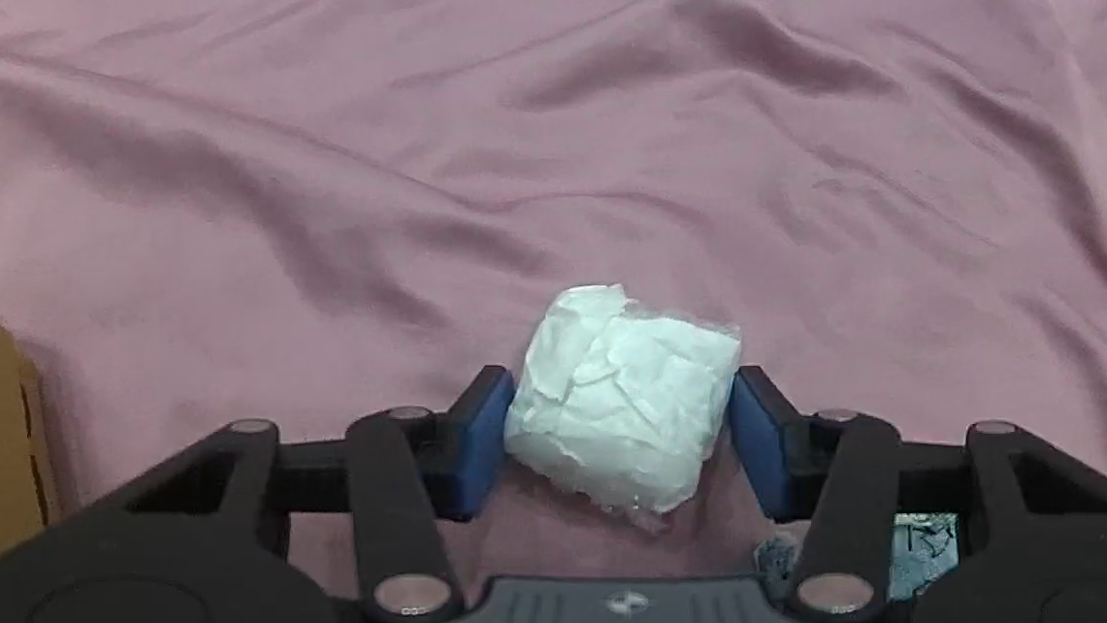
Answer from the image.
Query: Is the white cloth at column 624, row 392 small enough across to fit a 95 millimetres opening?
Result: yes
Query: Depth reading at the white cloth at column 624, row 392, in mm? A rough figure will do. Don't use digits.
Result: one hundred thirty-two millimetres
